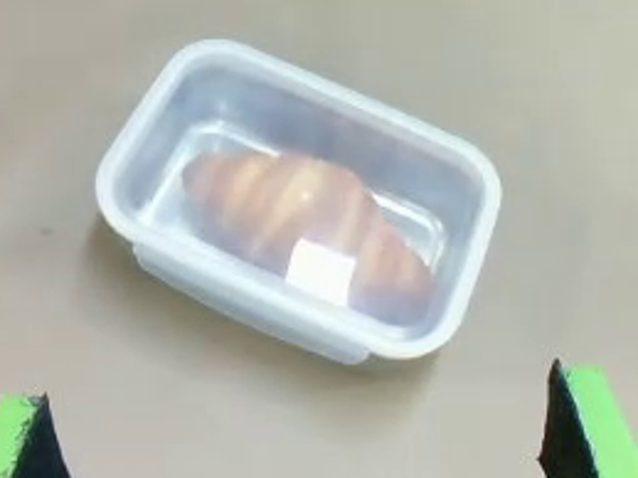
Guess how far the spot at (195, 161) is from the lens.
Roughly 0.506 meters from the viewpoint.
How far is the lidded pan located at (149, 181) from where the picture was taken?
The lidded pan located at (149, 181) sits about 0.482 meters away.
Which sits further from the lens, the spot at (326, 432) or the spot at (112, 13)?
I'd go with the spot at (112, 13).
